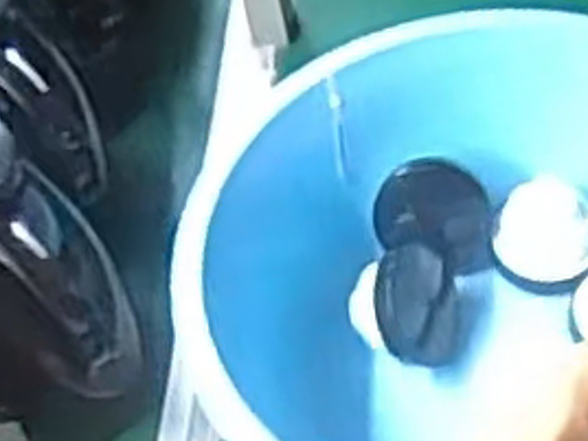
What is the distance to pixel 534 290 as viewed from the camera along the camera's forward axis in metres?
0.853

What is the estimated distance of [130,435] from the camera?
867 millimetres

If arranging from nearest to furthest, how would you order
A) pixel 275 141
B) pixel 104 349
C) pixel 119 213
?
pixel 104 349 → pixel 275 141 → pixel 119 213

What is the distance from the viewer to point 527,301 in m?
0.850

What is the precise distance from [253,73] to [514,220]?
260 mm

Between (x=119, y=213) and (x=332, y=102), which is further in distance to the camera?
(x=119, y=213)

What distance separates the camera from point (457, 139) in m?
0.867

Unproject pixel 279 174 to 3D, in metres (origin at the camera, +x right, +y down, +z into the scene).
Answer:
(-0.009, -0.029, 0.839)

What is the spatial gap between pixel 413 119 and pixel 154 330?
224 millimetres

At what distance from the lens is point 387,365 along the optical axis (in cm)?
82.5

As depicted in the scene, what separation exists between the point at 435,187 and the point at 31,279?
286mm

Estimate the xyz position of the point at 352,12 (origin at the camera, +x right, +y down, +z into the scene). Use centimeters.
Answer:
(4.8, -17.0, 108.3)

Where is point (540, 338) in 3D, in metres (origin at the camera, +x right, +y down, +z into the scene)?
(0.158, 0.076, 0.832)

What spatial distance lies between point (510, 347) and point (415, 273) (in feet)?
0.275

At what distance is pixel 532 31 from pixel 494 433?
25.9cm

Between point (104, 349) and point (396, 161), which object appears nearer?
point (104, 349)

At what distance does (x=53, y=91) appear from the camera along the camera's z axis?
811 millimetres

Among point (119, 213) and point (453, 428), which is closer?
point (453, 428)

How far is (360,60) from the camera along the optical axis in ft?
2.710

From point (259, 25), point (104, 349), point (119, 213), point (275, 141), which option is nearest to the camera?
point (104, 349)

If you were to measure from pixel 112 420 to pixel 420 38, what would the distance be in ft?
1.032

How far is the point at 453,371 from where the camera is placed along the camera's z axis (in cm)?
82.7

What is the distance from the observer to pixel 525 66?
85.2 centimetres
